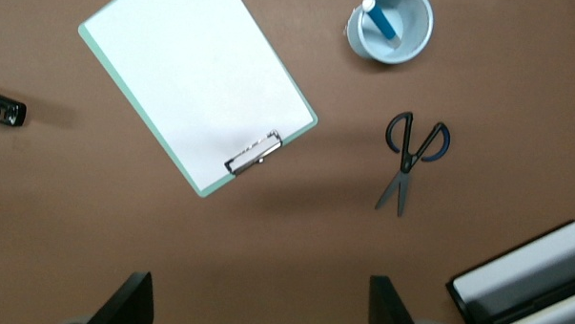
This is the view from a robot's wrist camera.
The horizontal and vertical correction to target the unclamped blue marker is 11.1cm right and 19.1cm up.
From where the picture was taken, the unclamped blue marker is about 42.8cm away.
